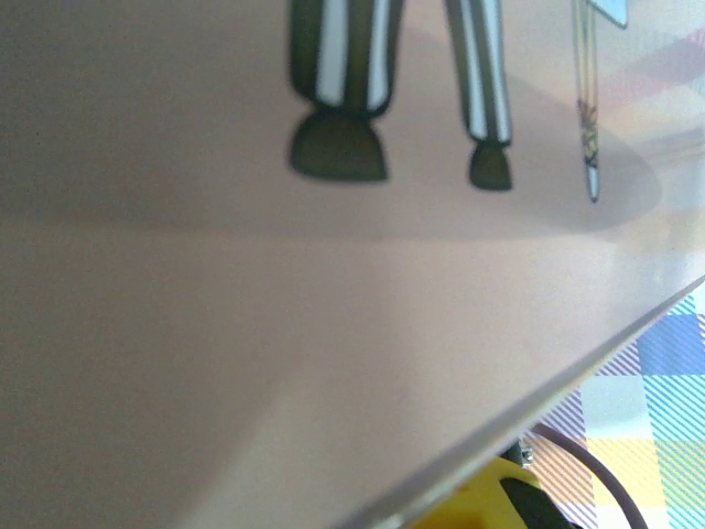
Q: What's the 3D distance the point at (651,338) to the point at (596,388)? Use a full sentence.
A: The Euclidean distance from the point at (651,338) to the point at (596,388) measures 111 mm.
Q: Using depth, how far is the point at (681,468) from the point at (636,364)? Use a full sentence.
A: From the point at (681,468) to the point at (636,364) it is 143 mm.
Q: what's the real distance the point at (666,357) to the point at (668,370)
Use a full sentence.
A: Between the point at (666,357) and the point at (668,370), the distance is 19 mm.
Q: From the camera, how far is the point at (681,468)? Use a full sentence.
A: Relative to the camera, the point at (681,468) sits at a depth of 584 mm.
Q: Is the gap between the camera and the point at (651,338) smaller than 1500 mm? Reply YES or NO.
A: YES.
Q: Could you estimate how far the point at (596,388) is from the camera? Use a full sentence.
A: The camera depth at the point at (596,388) is 634 mm.
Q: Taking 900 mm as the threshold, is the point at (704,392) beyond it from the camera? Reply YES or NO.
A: NO.
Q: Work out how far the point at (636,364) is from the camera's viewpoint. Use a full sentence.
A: Seen from the camera, the point at (636,364) lies at a depth of 632 mm.
